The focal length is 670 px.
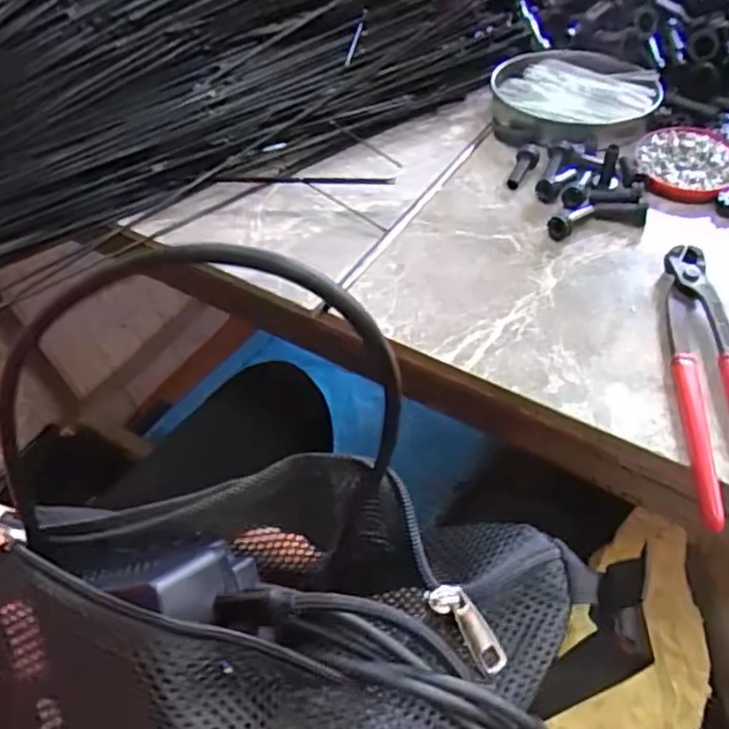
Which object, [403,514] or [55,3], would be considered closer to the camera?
[403,514]

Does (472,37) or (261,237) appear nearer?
(261,237)

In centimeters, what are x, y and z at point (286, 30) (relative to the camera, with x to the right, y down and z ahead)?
(-6.7, -29.0, 60.3)

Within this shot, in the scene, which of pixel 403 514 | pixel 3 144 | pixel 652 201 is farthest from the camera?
pixel 3 144

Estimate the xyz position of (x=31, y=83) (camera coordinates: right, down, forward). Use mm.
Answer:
(-278, -234, 587)

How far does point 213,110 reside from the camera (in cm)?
57.2

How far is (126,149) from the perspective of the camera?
56.4 cm

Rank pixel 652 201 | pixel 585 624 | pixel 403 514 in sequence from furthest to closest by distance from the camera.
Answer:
pixel 652 201 → pixel 585 624 → pixel 403 514

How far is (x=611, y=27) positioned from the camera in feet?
1.873

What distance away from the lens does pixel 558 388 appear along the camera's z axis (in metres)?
0.397

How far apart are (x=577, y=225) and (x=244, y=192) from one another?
25.7 cm

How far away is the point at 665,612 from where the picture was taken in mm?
463

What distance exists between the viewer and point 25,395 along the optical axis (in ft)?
3.564

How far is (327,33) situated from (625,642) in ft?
1.745

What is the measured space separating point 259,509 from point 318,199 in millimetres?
323

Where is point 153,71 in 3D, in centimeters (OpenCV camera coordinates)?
(-17.7, -24.6, 58.6)

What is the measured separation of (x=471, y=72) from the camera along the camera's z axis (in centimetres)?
59.1

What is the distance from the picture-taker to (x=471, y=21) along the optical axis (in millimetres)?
604

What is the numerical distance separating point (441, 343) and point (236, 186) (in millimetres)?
228

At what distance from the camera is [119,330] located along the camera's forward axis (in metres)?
1.231

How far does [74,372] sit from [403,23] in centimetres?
92.5

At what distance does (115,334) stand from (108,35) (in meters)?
0.722

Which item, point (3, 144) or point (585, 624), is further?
point (3, 144)
